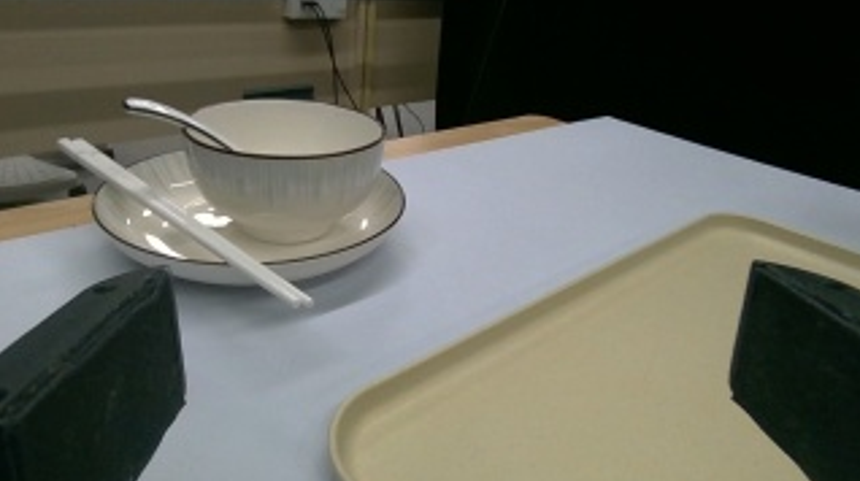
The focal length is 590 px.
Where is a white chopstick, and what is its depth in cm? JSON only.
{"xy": [166, 212], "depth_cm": 30.6}
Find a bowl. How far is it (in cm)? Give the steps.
Location: (288, 182)
Edge pixels: (193, 171), (379, 171)
Apparent size = 379 - 193 = 186 px
Real size ≈ 10.0 cm
Distance from the camera = focal length · real size / apparent size = 590 · 10.0 / 186 = 31.7 cm
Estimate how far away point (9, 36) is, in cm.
110.3
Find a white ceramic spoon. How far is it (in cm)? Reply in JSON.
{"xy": [139, 106], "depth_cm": 29.9}
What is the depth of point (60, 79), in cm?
119.3
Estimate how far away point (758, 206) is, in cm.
48.9
